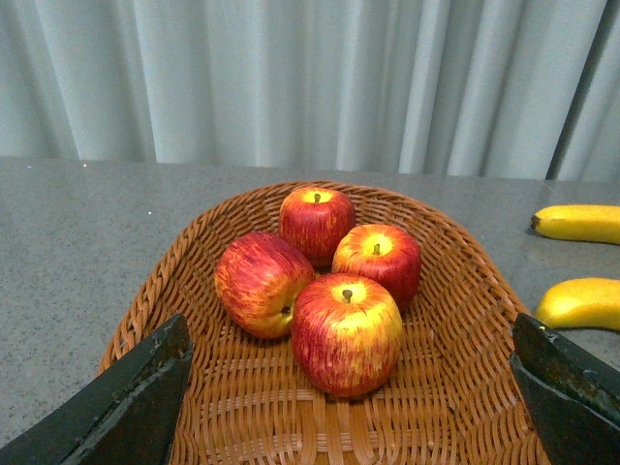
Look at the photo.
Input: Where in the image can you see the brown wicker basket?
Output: column 455, row 388
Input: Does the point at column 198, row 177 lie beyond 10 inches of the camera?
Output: yes
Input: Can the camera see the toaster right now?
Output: no
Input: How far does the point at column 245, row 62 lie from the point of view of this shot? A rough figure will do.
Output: 23 inches
